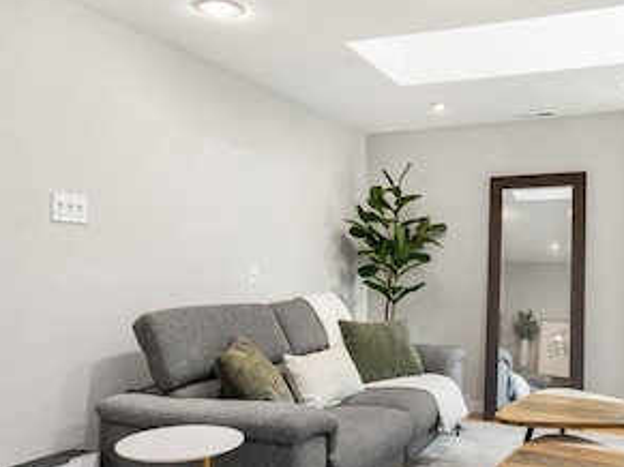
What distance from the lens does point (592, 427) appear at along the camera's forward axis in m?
2.73

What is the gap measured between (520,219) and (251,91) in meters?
2.21

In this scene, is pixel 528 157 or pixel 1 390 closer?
pixel 1 390

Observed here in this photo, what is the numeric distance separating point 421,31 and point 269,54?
871 mm

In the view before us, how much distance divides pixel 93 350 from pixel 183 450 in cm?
108

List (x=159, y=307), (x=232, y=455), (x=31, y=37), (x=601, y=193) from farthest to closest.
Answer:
(x=601, y=193)
(x=159, y=307)
(x=31, y=37)
(x=232, y=455)

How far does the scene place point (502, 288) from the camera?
4779 millimetres

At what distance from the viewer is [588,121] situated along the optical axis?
4591 millimetres

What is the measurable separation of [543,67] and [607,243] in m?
1.52

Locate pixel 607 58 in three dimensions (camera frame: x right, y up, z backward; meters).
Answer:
(1.68, 0.99, -3.49)

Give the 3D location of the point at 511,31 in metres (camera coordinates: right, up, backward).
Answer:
(1.22, 1.22, -3.82)

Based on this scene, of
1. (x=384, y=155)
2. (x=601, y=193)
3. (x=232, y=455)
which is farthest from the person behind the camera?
(x=384, y=155)

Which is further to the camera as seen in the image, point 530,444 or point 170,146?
point 170,146

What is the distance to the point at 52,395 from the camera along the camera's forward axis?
9.13 feet

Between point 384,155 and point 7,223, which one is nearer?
point 7,223

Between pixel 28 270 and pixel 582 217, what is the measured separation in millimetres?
3598

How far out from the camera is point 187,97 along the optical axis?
3.60 m

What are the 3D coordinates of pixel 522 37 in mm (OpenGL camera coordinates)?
(1279, 1176, -3796)

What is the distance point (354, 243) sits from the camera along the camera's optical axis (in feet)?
17.5

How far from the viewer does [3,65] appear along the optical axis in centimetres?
270

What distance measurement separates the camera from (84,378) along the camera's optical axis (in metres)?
2.93

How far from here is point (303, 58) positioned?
3628 millimetres

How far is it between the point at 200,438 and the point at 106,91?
1694 mm
